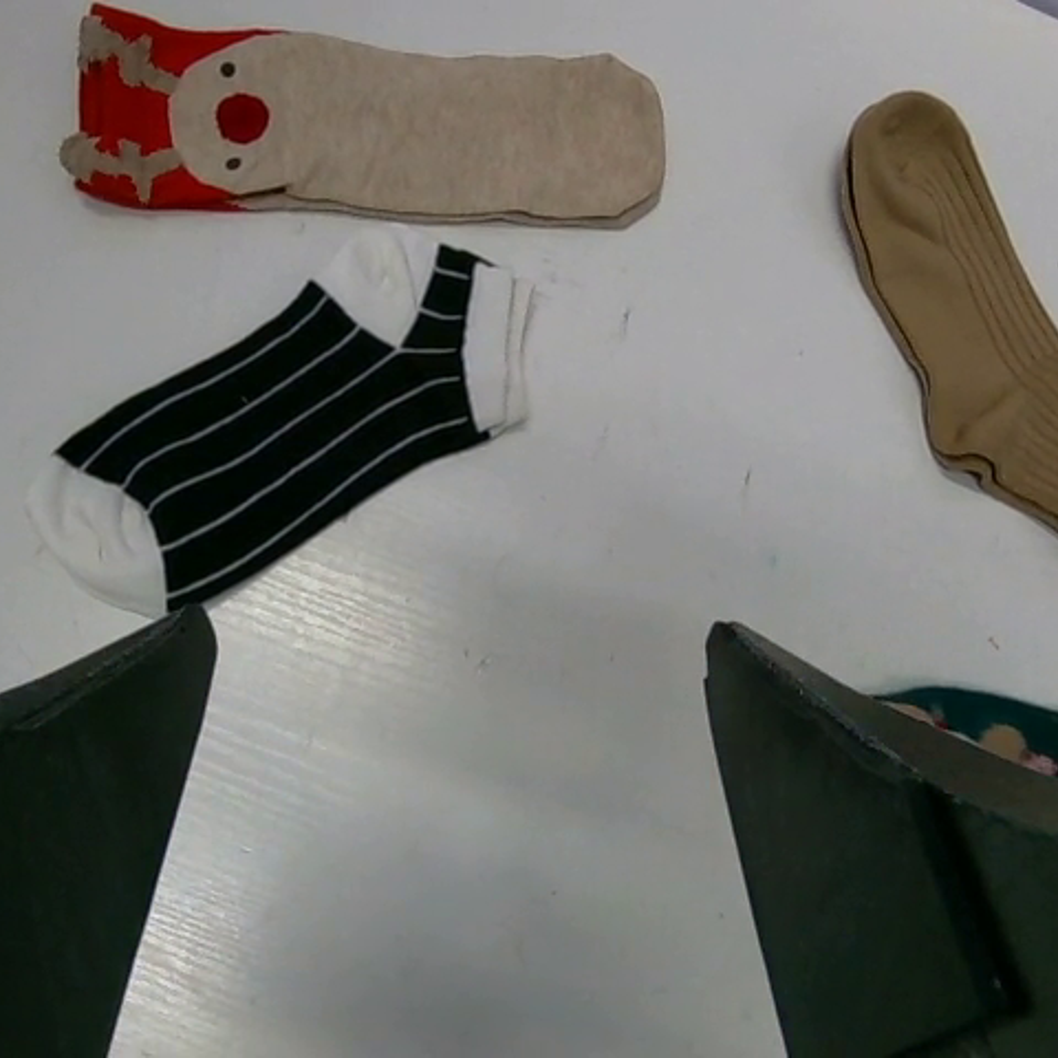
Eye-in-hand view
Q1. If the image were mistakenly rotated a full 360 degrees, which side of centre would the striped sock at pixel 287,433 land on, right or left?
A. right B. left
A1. B.

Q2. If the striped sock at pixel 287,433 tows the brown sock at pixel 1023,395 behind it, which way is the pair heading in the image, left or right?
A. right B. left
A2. B.

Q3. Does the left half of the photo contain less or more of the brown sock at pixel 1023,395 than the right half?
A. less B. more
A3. A.

